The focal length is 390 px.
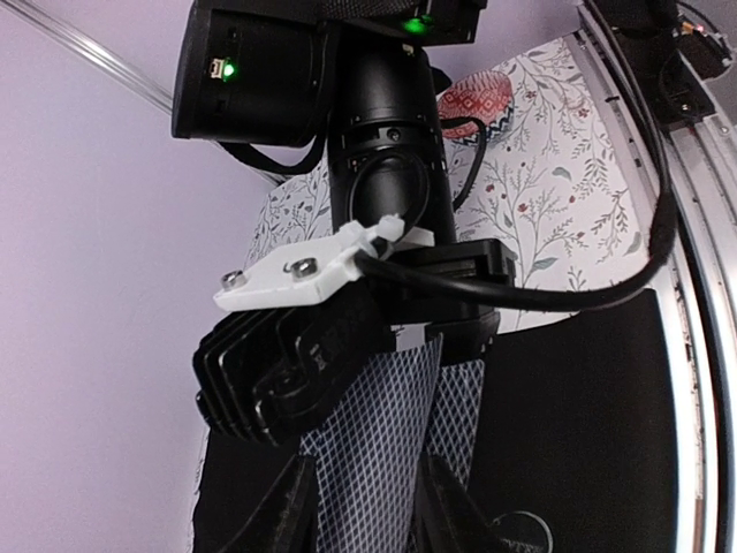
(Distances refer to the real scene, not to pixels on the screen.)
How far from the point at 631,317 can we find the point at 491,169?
259 millimetres

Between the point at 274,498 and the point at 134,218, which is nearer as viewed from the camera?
the point at 274,498

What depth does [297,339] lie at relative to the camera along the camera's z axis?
83 mm

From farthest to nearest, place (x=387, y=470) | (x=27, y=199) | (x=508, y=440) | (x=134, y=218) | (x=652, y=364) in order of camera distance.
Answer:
1. (x=134, y=218)
2. (x=27, y=199)
3. (x=508, y=440)
4. (x=652, y=364)
5. (x=387, y=470)

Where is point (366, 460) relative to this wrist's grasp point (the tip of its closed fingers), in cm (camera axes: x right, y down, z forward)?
(0.0, 1.6, 3.8)

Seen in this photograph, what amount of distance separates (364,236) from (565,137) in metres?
0.395

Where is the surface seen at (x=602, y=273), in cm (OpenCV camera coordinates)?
(21.1, 0.2, 30.7)

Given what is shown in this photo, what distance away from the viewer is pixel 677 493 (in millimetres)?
181

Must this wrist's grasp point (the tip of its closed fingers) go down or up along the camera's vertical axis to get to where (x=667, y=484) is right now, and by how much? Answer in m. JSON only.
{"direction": "down", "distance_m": 0.094}

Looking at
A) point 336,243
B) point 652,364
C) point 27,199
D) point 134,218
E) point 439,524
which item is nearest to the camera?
point 439,524

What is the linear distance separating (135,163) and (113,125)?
3.85 inches

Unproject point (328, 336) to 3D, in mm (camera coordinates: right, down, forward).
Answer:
(-9, 15, 91)

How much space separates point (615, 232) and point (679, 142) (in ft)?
0.407

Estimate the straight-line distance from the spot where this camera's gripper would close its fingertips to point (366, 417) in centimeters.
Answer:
4.5

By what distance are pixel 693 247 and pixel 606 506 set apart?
22.4 centimetres

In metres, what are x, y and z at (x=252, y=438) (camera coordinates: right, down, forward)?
(-0.025, 0.037, 0.080)

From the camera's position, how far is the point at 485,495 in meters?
0.289

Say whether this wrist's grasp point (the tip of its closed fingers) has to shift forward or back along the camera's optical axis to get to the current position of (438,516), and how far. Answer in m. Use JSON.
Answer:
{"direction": "back", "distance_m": 0.027}

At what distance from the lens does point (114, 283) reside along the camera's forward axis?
0.594m

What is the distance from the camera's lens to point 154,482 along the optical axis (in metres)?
0.550

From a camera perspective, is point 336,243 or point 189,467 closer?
point 336,243

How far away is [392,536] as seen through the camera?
11.5 centimetres

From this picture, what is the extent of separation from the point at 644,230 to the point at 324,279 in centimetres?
33.0

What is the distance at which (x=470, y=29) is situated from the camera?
14.9cm

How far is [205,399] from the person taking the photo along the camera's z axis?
82mm

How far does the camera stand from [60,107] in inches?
21.77

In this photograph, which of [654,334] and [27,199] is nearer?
[654,334]
